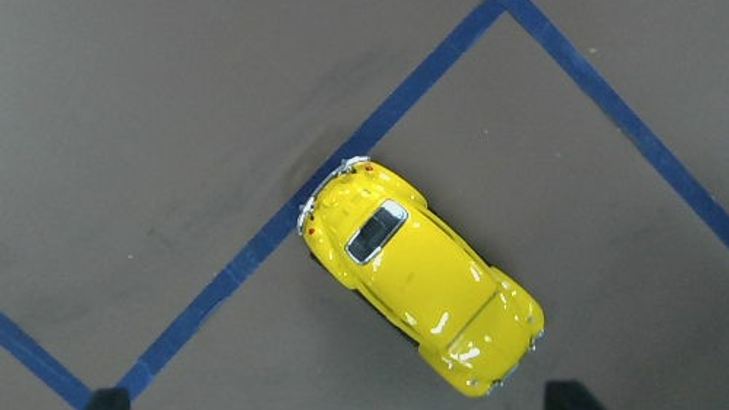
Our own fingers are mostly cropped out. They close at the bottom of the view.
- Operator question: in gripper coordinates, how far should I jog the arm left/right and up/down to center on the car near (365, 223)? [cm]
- The in-plane displacement from the gripper axis to the car near (365, 223) amounts to 1.8 centimeters to the right and 2.5 centimeters up.
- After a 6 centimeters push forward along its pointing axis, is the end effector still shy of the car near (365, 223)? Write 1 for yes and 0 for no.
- 1
